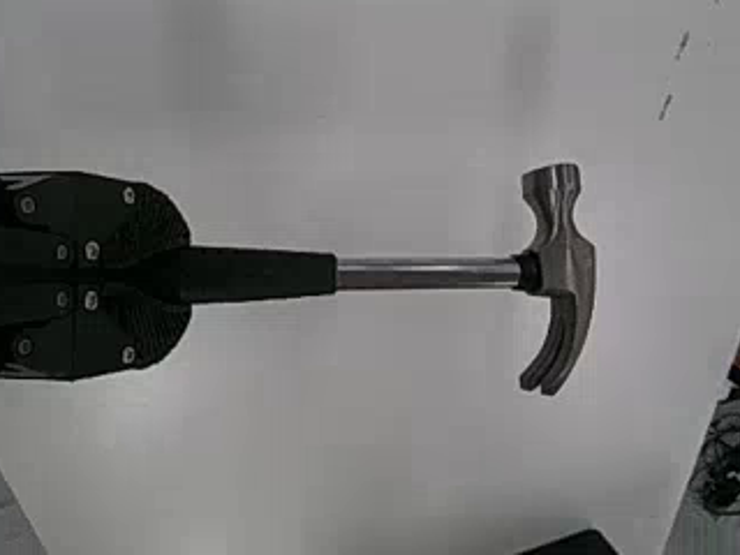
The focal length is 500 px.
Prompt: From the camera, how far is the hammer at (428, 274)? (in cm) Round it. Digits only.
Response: 22

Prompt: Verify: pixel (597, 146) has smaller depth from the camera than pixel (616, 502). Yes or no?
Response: Yes

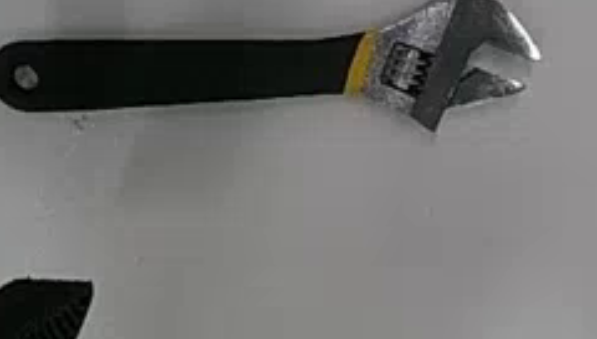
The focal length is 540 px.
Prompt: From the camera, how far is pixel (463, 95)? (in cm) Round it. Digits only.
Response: 19

